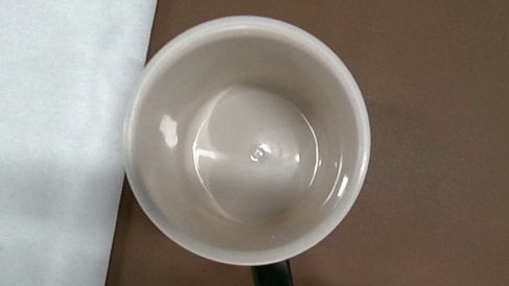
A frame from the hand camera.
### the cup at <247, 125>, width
9.4 centimetres

